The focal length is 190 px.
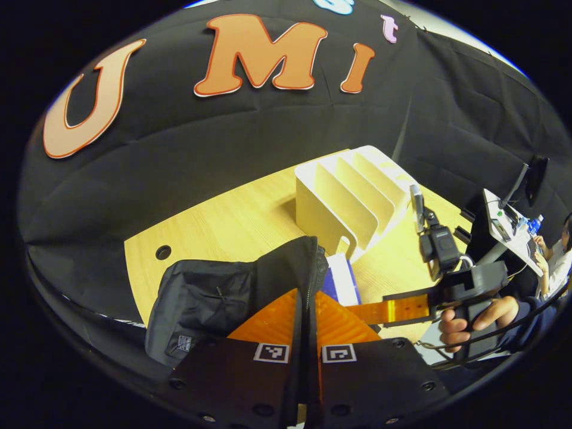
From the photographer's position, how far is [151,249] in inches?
18.24

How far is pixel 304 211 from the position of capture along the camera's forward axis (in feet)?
1.583

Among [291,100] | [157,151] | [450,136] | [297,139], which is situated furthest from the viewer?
[450,136]

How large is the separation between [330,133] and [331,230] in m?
0.532

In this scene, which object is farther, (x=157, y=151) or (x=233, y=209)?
(x=233, y=209)

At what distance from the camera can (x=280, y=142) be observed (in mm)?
622

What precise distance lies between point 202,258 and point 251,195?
0.998 feet

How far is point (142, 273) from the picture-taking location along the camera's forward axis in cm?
39.7

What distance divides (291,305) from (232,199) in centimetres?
57.3

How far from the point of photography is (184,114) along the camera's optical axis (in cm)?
34.8

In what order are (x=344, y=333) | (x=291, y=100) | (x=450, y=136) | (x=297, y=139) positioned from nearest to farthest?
(x=344, y=333)
(x=291, y=100)
(x=297, y=139)
(x=450, y=136)

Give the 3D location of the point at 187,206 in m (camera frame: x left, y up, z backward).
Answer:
(0.335, 0.032, -0.586)

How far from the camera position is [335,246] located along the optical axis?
436 millimetres

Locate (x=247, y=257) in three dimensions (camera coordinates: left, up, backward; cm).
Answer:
(9.8, -12.1, -46.4)

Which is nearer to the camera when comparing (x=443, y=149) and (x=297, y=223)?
(x=297, y=223)

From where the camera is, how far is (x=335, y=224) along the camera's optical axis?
397 mm

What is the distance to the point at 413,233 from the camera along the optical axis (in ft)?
1.738

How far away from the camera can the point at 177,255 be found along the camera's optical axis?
45.6cm

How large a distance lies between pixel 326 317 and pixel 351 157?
1.799 ft

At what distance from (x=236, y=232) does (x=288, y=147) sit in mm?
393

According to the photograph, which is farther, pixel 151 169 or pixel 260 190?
pixel 260 190

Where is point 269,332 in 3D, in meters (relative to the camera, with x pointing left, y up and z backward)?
(0.010, -0.069, -0.081)

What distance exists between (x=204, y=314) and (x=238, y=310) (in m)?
0.067
